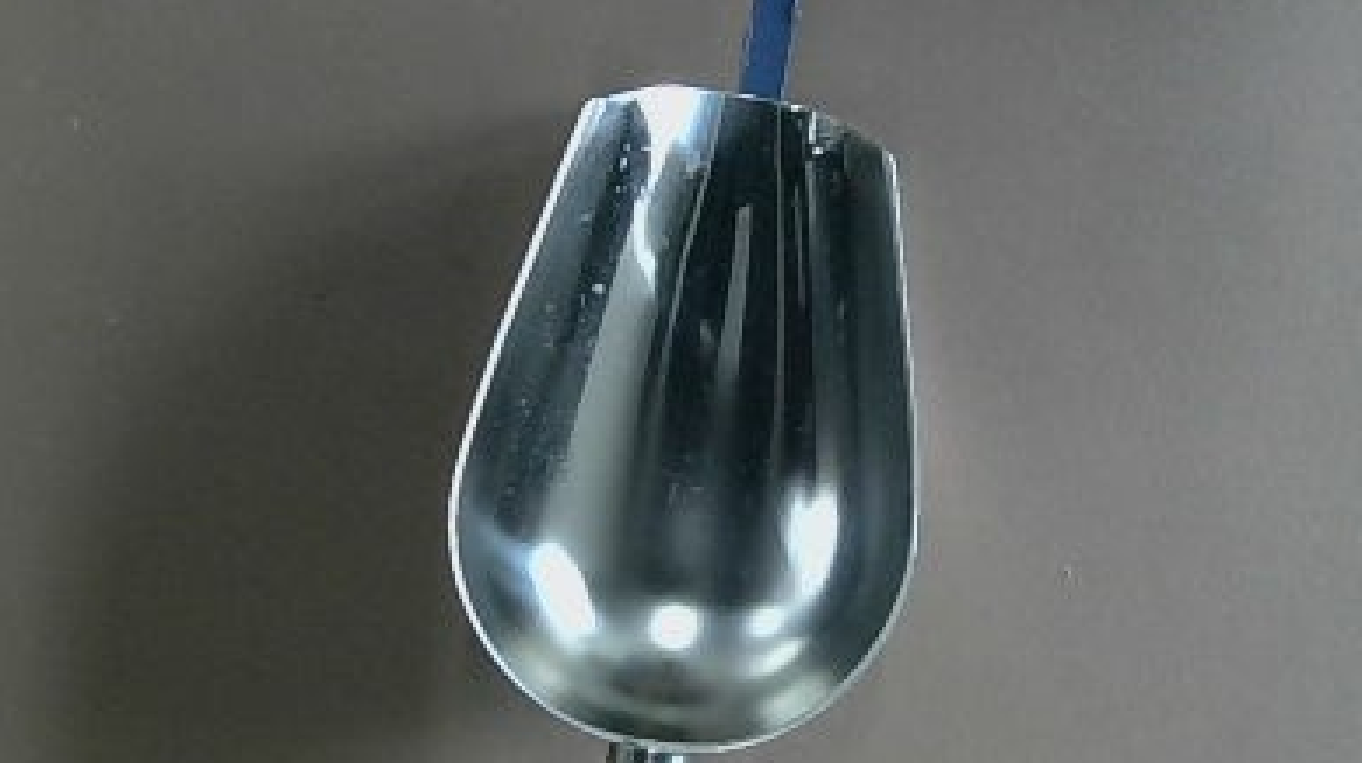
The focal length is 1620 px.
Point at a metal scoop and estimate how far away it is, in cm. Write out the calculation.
Position in the image: (684, 477)
Opposite edges: (488, 649), (877, 649)
Span in pixels = 877 − 488 = 389 px
Real span ≈ 8.1 cm
Distance = focal length × real span ÷ span in pixels = 1620 × 8.1 ÷ 389 = 33.7 cm
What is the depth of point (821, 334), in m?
0.354
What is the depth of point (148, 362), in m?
0.382
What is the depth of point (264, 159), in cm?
38.1
